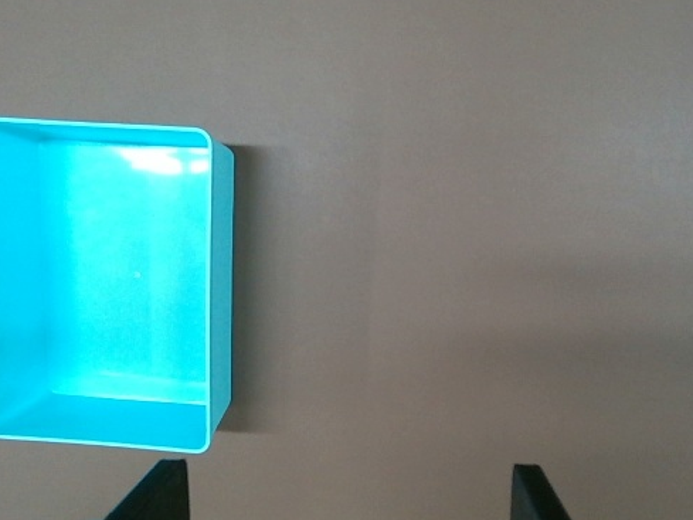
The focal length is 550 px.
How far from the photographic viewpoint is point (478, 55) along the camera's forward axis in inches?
22.92

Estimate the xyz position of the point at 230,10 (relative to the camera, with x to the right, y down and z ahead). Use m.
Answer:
(-0.122, -0.264, 0.603)

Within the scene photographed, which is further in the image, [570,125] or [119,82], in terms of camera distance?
[119,82]

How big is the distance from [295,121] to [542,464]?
19.23 inches

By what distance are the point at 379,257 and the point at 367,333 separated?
3.52 inches

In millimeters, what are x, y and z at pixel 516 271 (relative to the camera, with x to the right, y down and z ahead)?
(191, 13, 605)

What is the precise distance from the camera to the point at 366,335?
631 mm

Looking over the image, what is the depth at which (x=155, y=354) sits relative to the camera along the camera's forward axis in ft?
2.168

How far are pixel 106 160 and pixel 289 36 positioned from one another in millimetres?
246

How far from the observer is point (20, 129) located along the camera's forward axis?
58.7cm

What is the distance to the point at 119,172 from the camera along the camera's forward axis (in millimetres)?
638

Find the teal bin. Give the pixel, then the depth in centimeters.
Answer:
[89, 281], 65.8 centimeters

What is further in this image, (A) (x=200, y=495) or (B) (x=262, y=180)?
(A) (x=200, y=495)

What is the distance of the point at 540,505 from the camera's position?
121 mm

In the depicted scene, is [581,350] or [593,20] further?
[581,350]

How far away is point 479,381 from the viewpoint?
2.046 feet

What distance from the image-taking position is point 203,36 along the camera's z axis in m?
0.609

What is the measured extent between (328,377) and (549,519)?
537 millimetres
